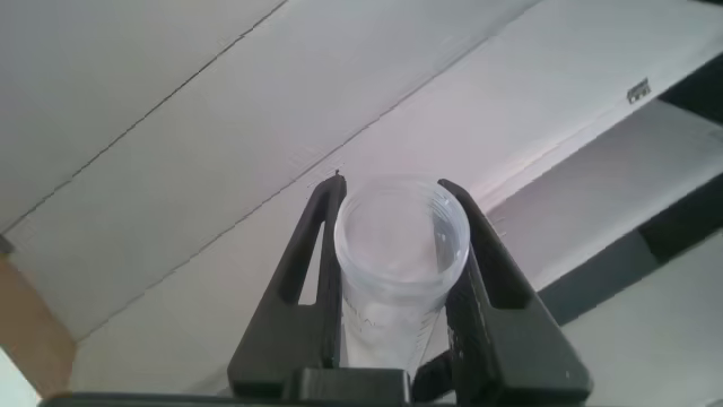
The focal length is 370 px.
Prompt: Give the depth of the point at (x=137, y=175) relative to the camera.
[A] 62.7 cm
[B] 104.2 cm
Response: B

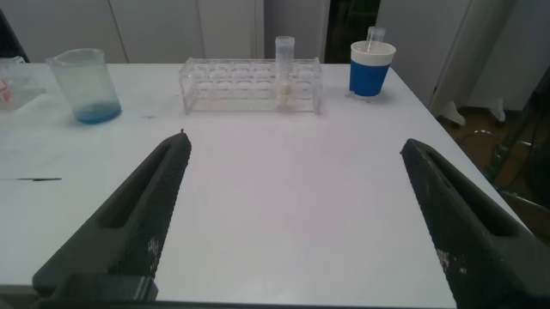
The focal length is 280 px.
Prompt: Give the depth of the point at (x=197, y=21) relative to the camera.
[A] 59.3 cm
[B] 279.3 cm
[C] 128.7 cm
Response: C

